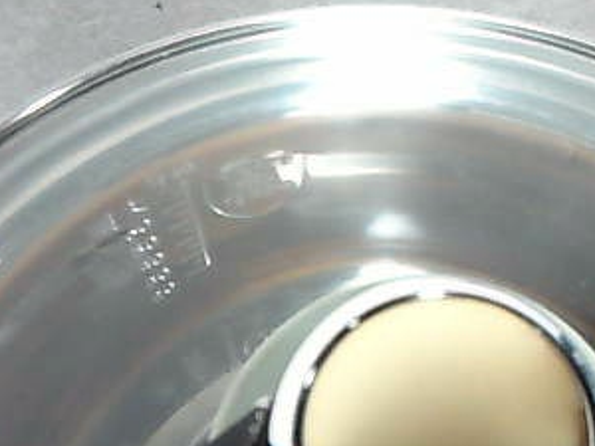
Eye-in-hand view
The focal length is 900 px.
Input: The point at [377, 363] is less than 21 centimeters from camera, true? Reply YES or NO.
Output: YES
Input: Please report the distance between the lens and the point at [350, 244]. Round it.
Output: 23 centimeters
Input: Quick one: the point at [334, 330] nearer the lens than the point at [0, 236]? Reply YES or NO.
Output: YES
